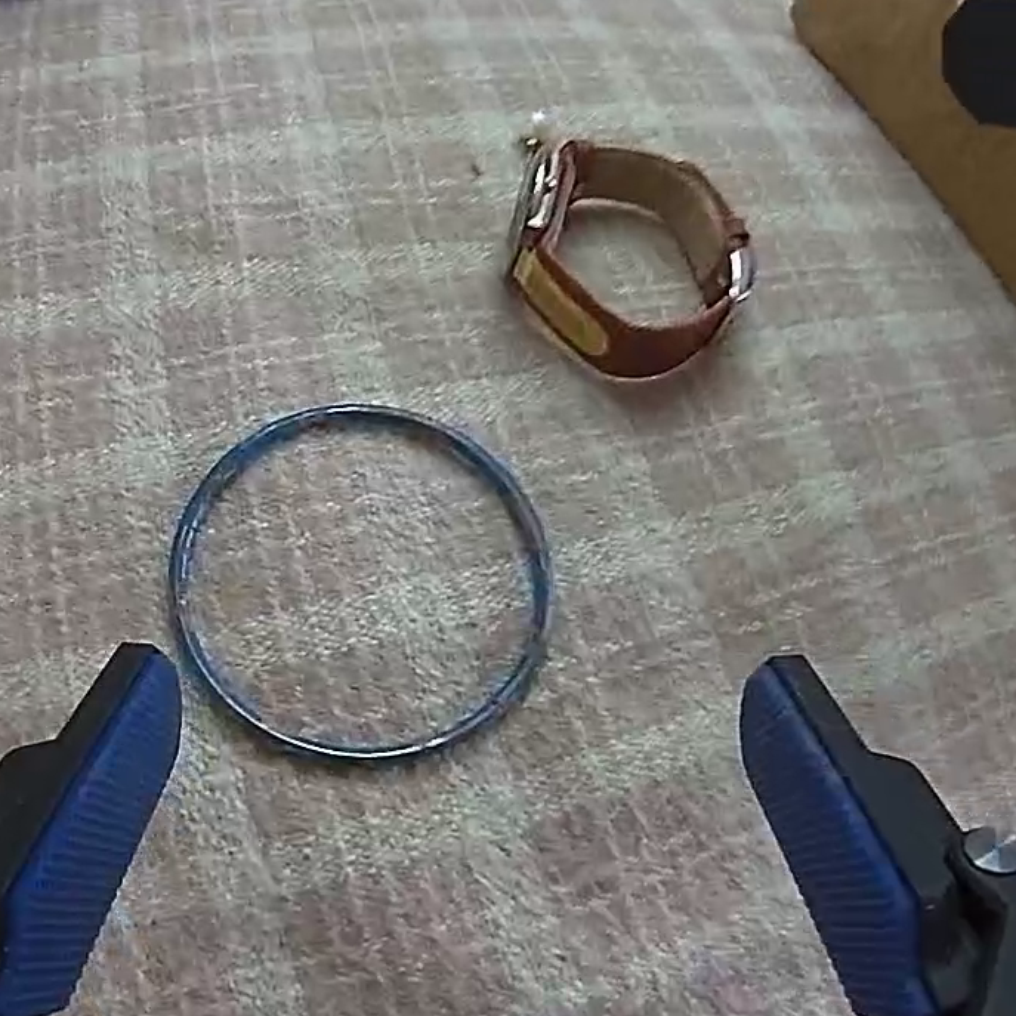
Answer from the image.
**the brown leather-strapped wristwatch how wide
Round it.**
6 cm

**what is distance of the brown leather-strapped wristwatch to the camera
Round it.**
21 cm

